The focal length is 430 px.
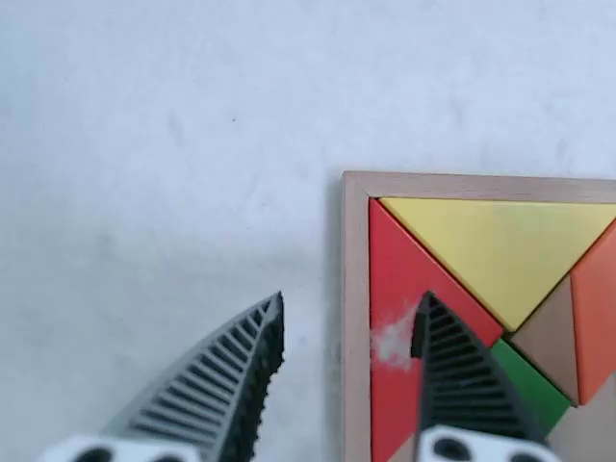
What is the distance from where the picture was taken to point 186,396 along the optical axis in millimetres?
88

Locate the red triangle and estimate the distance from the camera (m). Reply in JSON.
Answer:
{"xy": [395, 279], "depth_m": 0.158}

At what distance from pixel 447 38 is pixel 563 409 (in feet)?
0.50

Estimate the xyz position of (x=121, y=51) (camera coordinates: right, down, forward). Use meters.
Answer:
(-0.074, -0.072, 0.174)

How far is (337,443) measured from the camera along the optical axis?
0.16 metres

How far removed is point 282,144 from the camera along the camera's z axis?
17.3cm

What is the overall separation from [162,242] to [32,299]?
1.95 inches

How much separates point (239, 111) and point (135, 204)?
5.4 centimetres

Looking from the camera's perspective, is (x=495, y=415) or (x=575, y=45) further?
(x=575, y=45)

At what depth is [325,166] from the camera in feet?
0.57

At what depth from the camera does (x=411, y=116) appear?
0.18m

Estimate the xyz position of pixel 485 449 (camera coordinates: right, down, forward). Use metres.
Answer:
(0.030, 0.036, 0.073)

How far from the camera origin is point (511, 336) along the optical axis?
0.16 m

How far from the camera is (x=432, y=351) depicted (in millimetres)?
102

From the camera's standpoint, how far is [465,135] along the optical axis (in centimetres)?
18.0

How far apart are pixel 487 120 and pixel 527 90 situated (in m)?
0.02

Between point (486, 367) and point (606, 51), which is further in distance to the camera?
point (606, 51)
